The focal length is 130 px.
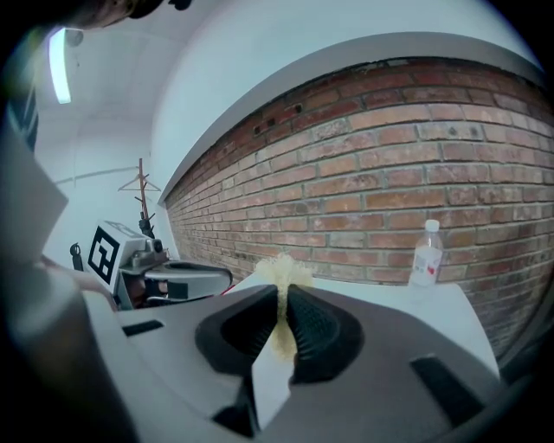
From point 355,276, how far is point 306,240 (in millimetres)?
216

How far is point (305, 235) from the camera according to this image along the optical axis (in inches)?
18.65

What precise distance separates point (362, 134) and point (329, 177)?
16.2cm

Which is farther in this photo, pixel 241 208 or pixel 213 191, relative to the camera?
pixel 213 191

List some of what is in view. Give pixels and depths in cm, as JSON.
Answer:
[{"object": "sponge", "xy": [281, 275], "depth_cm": 11.0}]

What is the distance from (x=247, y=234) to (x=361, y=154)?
596 mm

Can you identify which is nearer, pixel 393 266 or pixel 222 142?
pixel 393 266

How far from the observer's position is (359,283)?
388 millimetres

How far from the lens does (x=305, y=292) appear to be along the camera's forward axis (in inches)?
3.58

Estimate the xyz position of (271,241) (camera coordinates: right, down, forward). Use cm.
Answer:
(-4.1, 9.7, 57.9)

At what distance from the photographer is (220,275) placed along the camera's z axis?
14.2cm

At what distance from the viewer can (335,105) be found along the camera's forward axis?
30.8cm

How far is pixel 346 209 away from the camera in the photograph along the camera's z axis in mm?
372

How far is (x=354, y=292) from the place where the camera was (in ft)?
1.175

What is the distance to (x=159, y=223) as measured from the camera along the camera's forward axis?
185.2 cm

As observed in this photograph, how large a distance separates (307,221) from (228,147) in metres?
0.565

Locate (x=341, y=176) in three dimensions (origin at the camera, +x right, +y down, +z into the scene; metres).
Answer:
(0.184, -0.134, 0.362)

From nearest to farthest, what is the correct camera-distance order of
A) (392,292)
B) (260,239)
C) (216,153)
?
(392,292), (260,239), (216,153)
